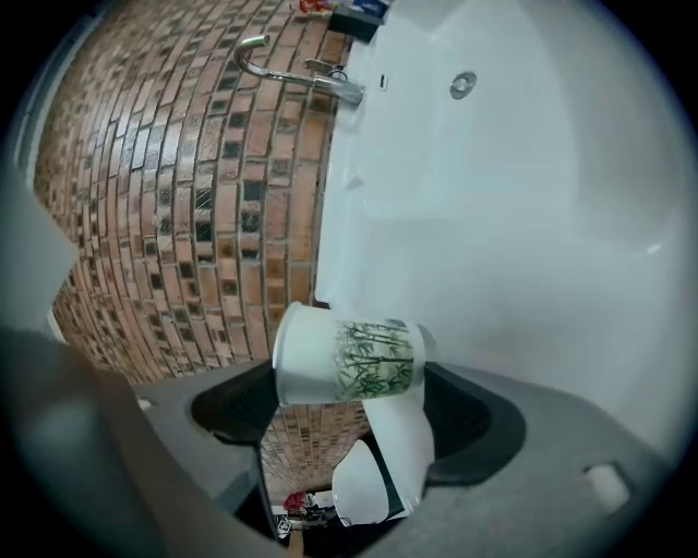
Of the point at x=430, y=283 and the point at x=228, y=314, nearest the camera position is the point at x=430, y=283.
Of the point at x=365, y=423 and the point at x=479, y=250, nearest the camera position is the point at x=479, y=250.
Of the point at x=212, y=254 and the point at x=465, y=328, nearest the camera position is the point at x=465, y=328.
